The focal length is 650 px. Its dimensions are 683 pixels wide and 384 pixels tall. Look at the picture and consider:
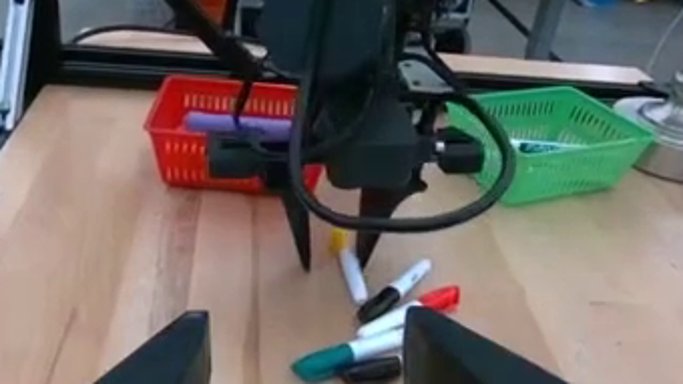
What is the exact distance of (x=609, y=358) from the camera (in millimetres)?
435

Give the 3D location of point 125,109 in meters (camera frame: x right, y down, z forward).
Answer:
(-0.219, -0.084, 0.634)

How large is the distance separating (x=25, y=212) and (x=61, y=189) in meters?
0.04

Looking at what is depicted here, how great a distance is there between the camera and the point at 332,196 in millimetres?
545

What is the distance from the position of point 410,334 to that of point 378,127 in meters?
0.28

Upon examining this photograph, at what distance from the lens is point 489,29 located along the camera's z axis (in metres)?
3.53

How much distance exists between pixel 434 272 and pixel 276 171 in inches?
5.60

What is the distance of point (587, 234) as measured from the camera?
0.56m

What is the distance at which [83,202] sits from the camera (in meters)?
0.49

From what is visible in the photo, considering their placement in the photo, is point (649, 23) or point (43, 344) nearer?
point (43, 344)

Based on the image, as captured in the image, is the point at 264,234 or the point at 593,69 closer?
the point at 264,234

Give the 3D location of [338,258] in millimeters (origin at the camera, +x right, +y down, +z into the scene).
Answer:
(-4, 49, 479)

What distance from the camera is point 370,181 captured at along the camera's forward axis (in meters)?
0.38

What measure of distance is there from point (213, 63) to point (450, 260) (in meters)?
0.36

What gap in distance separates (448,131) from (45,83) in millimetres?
433

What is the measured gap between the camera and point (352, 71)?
13.20 inches

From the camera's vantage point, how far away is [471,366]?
3.31 inches

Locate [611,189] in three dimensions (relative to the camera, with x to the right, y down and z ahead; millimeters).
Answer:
(241, -1, 634)

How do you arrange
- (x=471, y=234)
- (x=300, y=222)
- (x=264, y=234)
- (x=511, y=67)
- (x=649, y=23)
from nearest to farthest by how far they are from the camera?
(x=300, y=222), (x=264, y=234), (x=471, y=234), (x=511, y=67), (x=649, y=23)

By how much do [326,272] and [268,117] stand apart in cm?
19.5

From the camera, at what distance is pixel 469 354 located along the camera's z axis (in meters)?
0.09

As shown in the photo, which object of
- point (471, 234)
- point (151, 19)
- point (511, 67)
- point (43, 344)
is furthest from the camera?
point (151, 19)

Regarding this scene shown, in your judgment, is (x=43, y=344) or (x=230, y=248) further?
(x=230, y=248)
